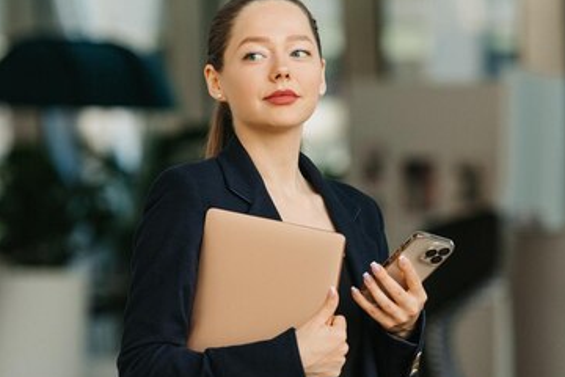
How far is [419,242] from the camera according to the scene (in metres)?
2.77

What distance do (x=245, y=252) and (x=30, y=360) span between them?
13.5m

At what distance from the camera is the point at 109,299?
19.8m

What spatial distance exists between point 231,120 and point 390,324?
417 mm

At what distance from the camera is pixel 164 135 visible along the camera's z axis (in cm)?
1861

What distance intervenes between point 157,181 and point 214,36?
0.81 feet

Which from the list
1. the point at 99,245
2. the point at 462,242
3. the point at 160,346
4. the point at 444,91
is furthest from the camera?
the point at 99,245

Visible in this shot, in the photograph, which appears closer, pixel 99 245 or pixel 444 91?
pixel 444 91

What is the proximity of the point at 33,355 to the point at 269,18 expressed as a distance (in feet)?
44.0

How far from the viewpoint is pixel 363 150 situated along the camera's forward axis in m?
16.1

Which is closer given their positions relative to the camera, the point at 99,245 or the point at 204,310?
the point at 204,310

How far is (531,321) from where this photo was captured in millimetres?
9912

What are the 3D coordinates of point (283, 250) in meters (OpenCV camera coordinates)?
(0.00, 0.08, 2.82)

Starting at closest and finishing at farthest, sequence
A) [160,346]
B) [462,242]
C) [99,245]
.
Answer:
[160,346] → [462,242] → [99,245]

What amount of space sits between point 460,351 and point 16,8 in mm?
9690

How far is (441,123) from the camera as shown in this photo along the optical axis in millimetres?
15589

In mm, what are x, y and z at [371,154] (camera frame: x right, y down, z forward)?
(613, -233, 16066)

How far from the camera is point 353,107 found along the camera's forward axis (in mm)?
16144

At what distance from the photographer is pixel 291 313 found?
2.82m

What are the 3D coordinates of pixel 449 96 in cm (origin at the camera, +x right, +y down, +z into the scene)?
(112, -62, 1556)

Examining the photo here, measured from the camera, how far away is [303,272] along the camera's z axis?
9.20 ft

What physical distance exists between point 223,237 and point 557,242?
711 centimetres
